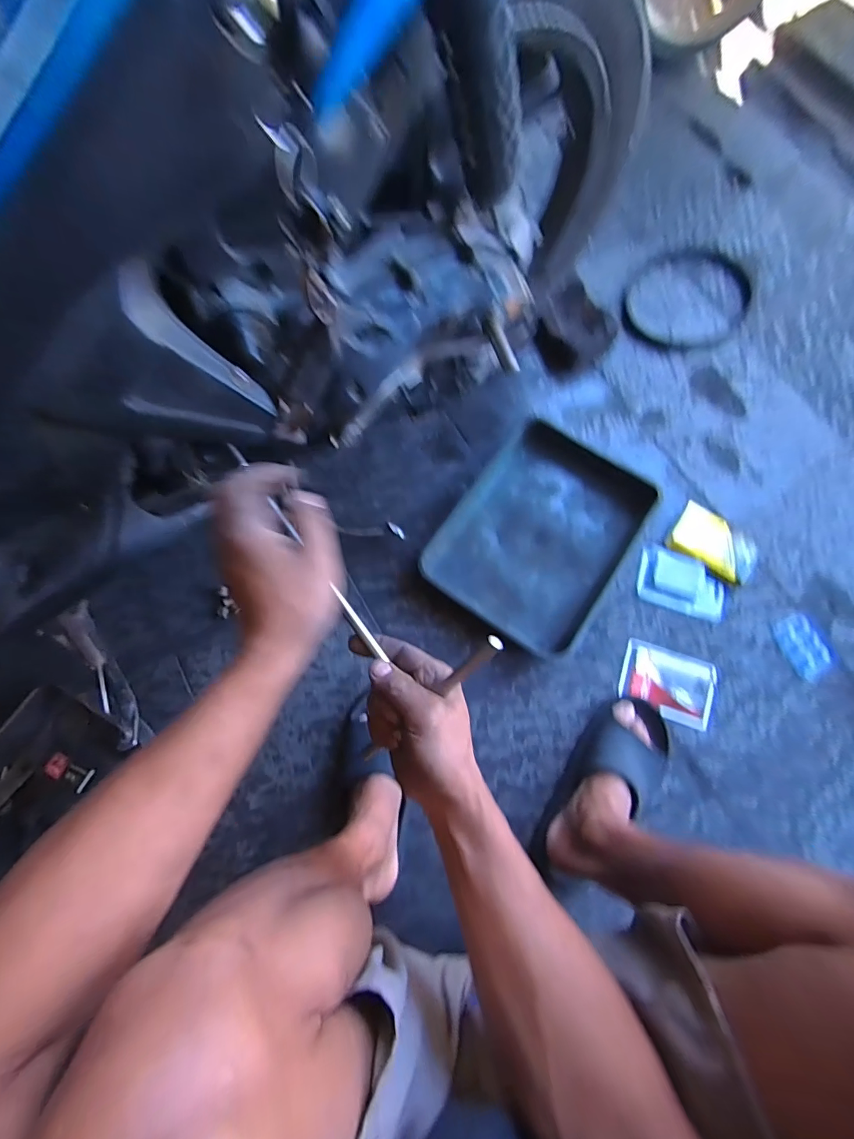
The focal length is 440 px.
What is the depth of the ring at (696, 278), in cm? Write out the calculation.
Endpoints: (621, 299), (754, 299)
Actual span ≈ 26.6 cm
Apparent span = 754 − 621 = 133 px
Distance from the camera = focal length × actual span / apparent span = 440 × 26.6 / 133 = 88.0 cm
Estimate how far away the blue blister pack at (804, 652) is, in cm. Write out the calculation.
Endpoints: (783, 617), (825, 676)
Actual span ≈ 11.3 cm
Apparent span = √((825 − 783)² + (676 − 617)²) = 72 px
Distance from the camera = focal length × actual span / apparent span = 440 × 11.3 / 72 = 69.1 cm
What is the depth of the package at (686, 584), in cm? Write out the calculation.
Endpoints: (638, 569), (725, 597)
Actual span ≈ 14.8 cm
Apparent span = √((725 − 638)² + (597 − 569)²) = 91 px
Distance from the camera = focal length × actual span / apparent span = 440 × 14.8 / 91 = 71.6 cm
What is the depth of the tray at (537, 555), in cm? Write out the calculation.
Endpoints: (586, 447), (481, 624)
Actual span ≈ 33.7 cm
Apparent span = √((586 − 481)² + (624 − 447)²) = 206 px
Distance from the camera = focal length × actual span / apparent span = 440 × 33.7 / 206 = 72.0 cm
